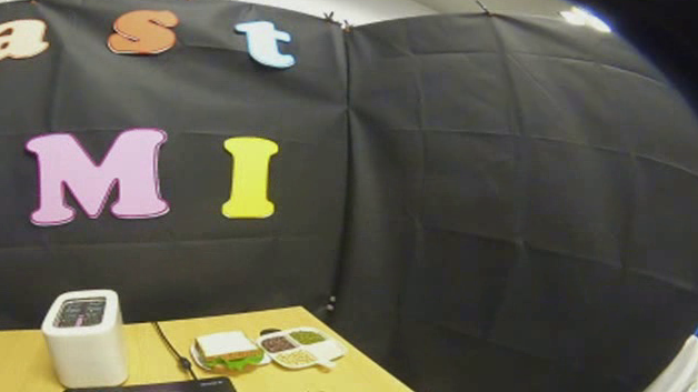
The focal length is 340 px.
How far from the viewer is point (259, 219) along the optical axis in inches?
39.43

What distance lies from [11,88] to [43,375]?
86.6 cm

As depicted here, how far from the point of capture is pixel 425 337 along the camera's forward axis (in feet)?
3.226

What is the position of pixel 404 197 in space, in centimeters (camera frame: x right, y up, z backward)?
(18.4, 0.6, -109.2)

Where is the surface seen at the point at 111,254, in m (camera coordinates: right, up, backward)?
(-0.624, -0.156, -0.721)

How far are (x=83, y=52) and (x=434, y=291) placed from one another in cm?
130.5

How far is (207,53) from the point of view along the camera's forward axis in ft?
2.905

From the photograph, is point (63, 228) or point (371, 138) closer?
point (63, 228)

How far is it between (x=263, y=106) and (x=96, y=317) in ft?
2.734

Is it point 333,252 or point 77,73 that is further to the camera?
point 333,252

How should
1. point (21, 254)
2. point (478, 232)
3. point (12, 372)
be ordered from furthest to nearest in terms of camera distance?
point (478, 232) > point (21, 254) > point (12, 372)

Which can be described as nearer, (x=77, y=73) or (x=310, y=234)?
(x=77, y=73)

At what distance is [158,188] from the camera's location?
804 mm

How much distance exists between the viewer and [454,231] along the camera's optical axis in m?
0.979

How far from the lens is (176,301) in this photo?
836 mm

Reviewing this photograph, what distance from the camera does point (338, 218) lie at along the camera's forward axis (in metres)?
1.198

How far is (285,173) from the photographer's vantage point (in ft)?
3.460

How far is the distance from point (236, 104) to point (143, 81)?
28.3cm

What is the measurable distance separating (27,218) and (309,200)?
0.863 meters

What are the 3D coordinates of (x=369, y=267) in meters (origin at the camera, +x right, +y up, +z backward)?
(0.074, -0.268, -1.141)

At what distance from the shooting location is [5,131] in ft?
1.690

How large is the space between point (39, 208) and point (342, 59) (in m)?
1.182

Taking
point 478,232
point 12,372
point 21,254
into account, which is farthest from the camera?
point 478,232
